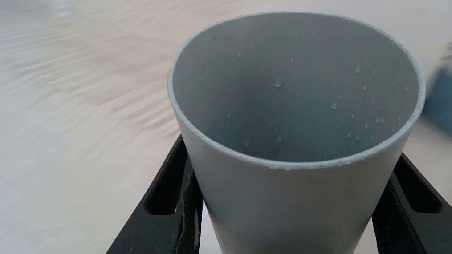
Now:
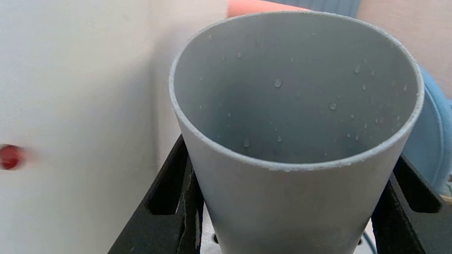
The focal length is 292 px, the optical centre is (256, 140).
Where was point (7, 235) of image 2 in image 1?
[403, 8]
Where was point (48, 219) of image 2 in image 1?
[421, 3]
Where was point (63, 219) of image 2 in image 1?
[425, 5]
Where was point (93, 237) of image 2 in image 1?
[425, 26]
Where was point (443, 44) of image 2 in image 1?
out of view
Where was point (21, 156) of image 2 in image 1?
out of view
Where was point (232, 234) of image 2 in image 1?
on the gripper
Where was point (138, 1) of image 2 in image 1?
out of view
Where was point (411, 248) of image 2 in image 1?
on the gripper
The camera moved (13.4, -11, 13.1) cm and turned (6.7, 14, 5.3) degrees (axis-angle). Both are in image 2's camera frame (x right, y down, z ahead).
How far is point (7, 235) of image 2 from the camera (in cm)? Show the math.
In image 1: (403, 8)
Lens distortion: small
With the camera's turn undone = (403, 8) rotated by (-6.7, -14, -5.3) degrees = (308, 48)
Disparity in x = 308 − 7 = 301 px
Pixels from centre = 308 − 256 = 52 px
Depth = (focal length × move right − pixels from centre × move ahead) ÷ disparity = (292 × 13.4 − 52 × 13.1) ÷ 301 = (3912.8 − 681.2) ÷ 301 = 3231.6 ÷ 301 = 10.7 cm
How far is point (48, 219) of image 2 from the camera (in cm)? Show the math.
In image 1: (421, 3)
Lens distortion: small
With the camera's turn undone = (421, 3) rotated by (-6.7, -14, -5.3) degrees = (322, 43)
Disparity in x = 322 − 48 = 274 px
Pixels from centre = 322 − 256 = 66 px
Depth = (focal length × move right − pixels from centre × move ahead) ÷ disparity = (292 × 13.4 − 66 × 13.1) ÷ 274 = (3912.8 − 864.6) ÷ 274 = 3048.2 ÷ 274 = 11.1 cm
